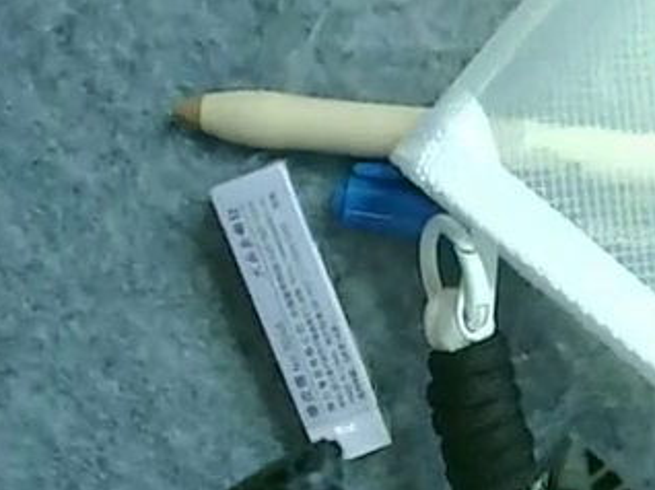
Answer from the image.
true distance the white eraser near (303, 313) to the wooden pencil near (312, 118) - 38 mm
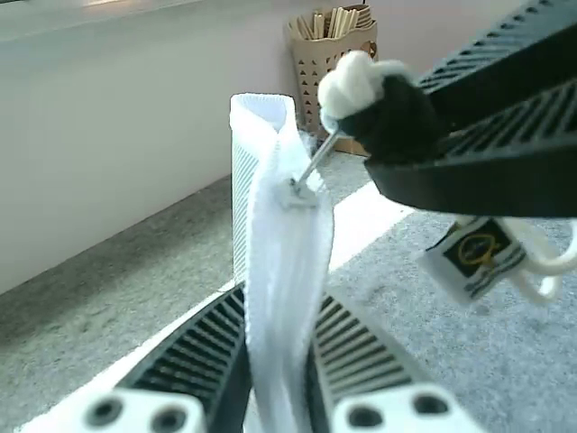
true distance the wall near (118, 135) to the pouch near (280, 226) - 455 mm
